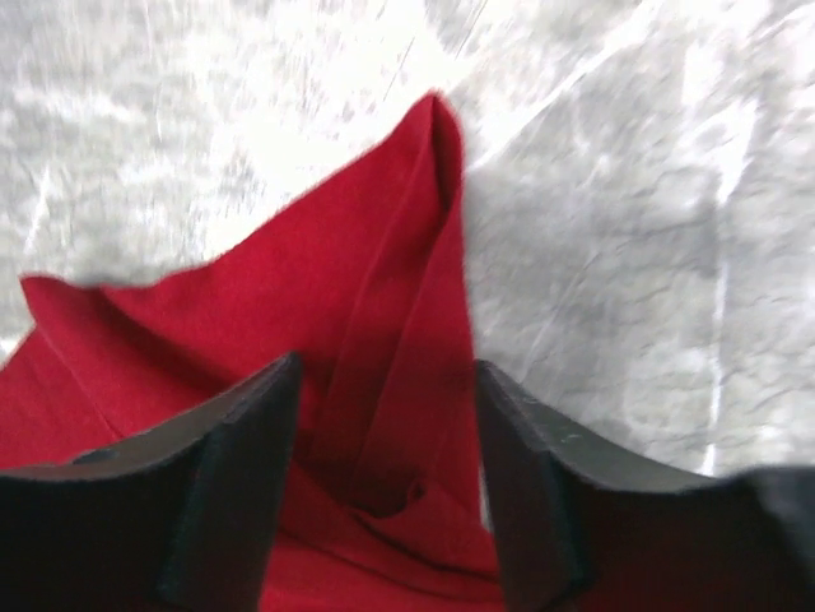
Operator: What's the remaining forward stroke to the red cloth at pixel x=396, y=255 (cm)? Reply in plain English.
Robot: The fingertips would draw level with the red cloth at pixel x=396, y=255 after a forward move of 2.6 cm.
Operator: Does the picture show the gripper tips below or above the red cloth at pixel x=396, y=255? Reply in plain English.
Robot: In the picture, the gripper tips are below the red cloth at pixel x=396, y=255.
